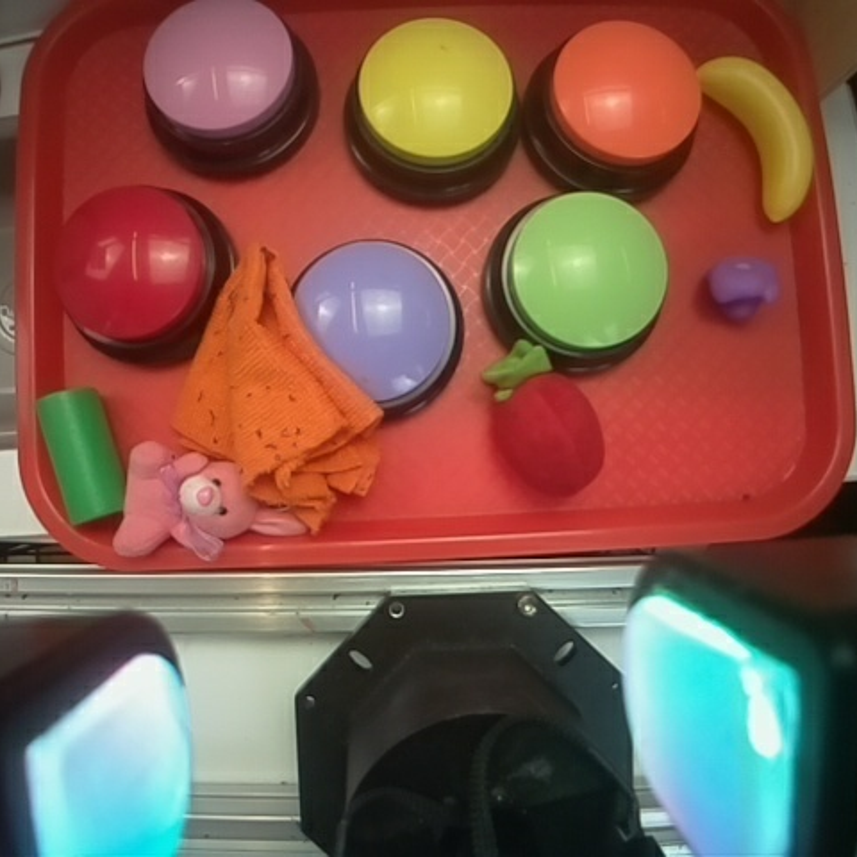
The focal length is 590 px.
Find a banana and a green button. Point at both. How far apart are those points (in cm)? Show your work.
Banana: at (772, 124), depth ≈ 27.3 cm
Green button: at (586, 274), depth ≈ 25.7 cm
Offset across the image ≈ 12.9 cm
Depth offset = 27.3 - 25.7 = 1.6 cm
Straight-line distance = sqrt(offset across the image^2 + depth offset^2) = sqrt(12.9^2 + 1.6^2) = 13.0 cm
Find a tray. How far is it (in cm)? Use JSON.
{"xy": [798, 384], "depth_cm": 29.3}
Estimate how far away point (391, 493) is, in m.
0.287
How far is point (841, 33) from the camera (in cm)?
25.3
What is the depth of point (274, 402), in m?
0.245
